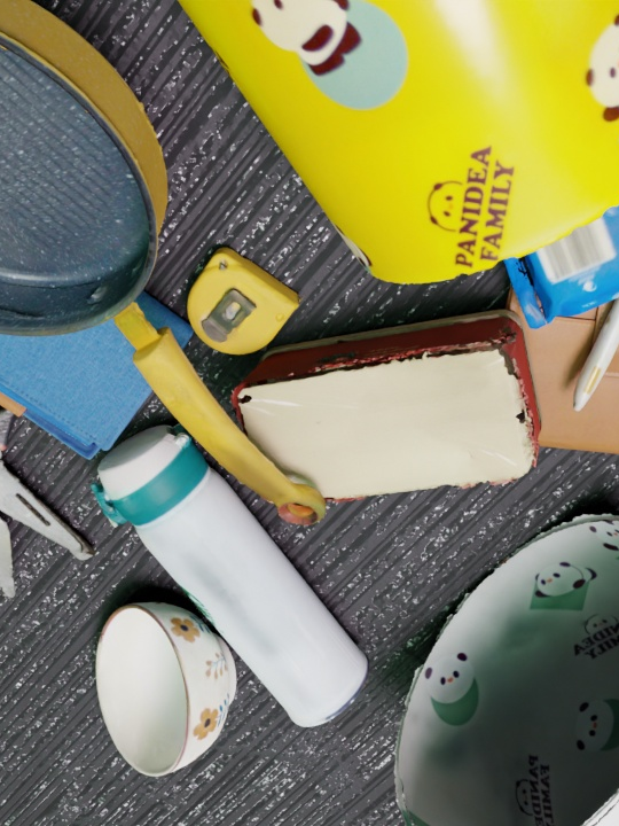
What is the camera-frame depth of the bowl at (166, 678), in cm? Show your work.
Edge pixels: (163, 603), (163, 776)
Actual span across the view ≈ 11.8 cm
Apparent span = 776 − 603 = 173 px
Focal length ≈ 1050 px
Distance from the camera = focal length × actual span / apparent span = 1050 × 11.8 / 173 = 71.6 cm
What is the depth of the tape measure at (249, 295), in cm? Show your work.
Edge pixels: (196, 278), (276, 335)
Actual span across the view ≈ 5.8 cm
Apparent span = √((276 − 196)² + (335 − 278)²) = 98 px
Distance from the camera = focal length × actual span / apparent span = 1050 × 5.8 / 98 = 62.1 cm
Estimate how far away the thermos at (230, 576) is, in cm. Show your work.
Edge pixels: (117, 444), (341, 710)
Actual span across the view ≈ 22.6 cm
Apparent span = √((341 − 117)² + (710 − 444)²) = 348 px
Distance from the camera = focal length × actual span / apparent span = 1050 × 22.6 / 348 = 68.2 cm
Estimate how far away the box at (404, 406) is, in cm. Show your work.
Edge pixels: (249, 438), (533, 389)
Actual span across the view ≈ 16.7 cm
Apparent span = √((533 − 249)² + (438 − 389)²) = 288 px
Distance from the camera = focal length × actual span / apparent span = 1050 × 16.7 / 288 = 60.9 cm
